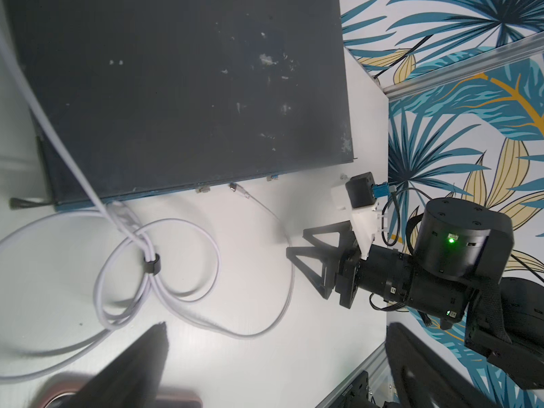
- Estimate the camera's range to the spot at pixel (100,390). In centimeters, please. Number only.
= 6.2
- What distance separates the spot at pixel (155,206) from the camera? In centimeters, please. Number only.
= 23.5
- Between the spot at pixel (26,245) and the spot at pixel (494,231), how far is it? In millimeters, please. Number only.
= 375
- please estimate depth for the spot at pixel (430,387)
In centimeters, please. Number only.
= 6.8
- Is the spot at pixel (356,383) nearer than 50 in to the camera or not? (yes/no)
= Yes
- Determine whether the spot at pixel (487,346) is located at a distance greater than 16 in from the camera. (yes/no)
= No
